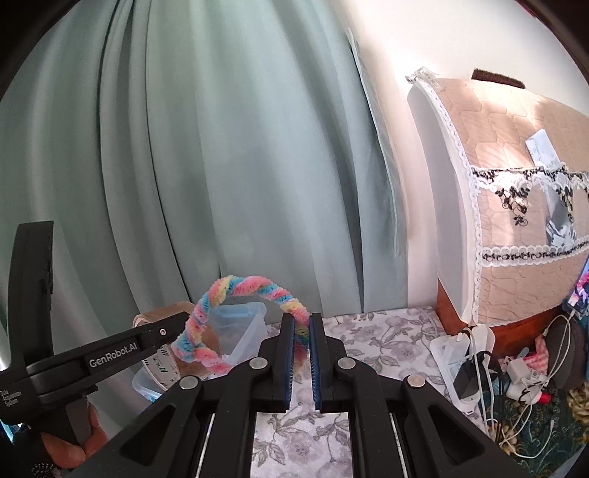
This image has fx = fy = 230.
[request] Please report the distance between the lens and the point at column 210, row 165. Measure in cm.
[reply] about 46.4 centimetres
[request] Which one is more in the foreground, the point at column 418, row 178 or the point at column 184, row 198?
[reply] the point at column 418, row 178
[request] Which is the more faraway one, the point at column 449, row 121 or the point at column 198, row 292?
[reply] the point at column 198, row 292
[request] Depth of the point at column 230, row 342 from the viewer? Measure in cm.
[reply] about 56.5 centimetres
[request] How far away does the point at column 189, row 241 sit from the point where this was shot? Measure in cm.
[reply] about 54.9 centimetres
[request] Tell me the distance between the point at column 198, row 292 and the point at column 418, row 178. Measure in cm.
[reply] about 64.2 centimetres
